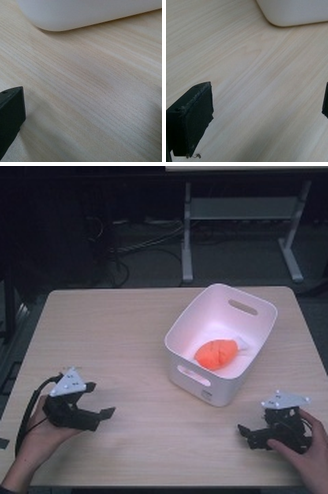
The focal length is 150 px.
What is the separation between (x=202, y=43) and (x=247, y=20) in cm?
9.3

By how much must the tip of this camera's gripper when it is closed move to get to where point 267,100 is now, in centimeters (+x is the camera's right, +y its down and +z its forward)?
(0.9, 1.7, 6.6)

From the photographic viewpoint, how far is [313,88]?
18.7 cm

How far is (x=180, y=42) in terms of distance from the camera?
0.777ft

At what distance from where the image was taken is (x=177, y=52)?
0.226 meters

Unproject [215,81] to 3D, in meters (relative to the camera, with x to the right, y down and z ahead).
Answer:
(-0.041, 0.000, 0.196)

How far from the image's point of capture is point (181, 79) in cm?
19.9

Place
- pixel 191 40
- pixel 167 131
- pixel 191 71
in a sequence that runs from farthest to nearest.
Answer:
pixel 191 40, pixel 191 71, pixel 167 131

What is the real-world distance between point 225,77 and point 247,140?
85 mm

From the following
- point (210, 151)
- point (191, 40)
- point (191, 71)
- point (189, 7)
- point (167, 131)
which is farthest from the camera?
point (189, 7)

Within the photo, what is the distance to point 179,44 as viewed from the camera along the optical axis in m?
0.235

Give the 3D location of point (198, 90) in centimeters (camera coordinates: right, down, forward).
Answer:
(-2.8, 0.5, 8.5)

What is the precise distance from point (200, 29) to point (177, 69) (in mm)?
88

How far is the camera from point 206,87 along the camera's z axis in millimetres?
90

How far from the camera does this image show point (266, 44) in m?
0.231

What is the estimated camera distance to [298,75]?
0.198 metres

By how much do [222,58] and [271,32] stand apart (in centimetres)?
9.8

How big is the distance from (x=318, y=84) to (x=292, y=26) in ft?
0.395

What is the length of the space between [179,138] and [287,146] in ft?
0.388

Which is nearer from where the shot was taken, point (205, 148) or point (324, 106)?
point (324, 106)

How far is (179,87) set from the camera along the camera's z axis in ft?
0.631

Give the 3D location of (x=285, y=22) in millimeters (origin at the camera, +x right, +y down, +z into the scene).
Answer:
(64, -95, 235)

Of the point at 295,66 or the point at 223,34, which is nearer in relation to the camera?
the point at 295,66

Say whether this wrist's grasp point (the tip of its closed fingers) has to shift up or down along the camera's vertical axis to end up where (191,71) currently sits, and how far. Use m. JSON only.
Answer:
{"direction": "up", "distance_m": 0.020}

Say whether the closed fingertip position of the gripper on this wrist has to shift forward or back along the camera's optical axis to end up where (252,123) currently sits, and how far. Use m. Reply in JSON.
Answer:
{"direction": "forward", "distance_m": 0.052}

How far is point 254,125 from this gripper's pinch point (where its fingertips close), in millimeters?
67

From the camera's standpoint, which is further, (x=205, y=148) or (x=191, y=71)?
(x=191, y=71)
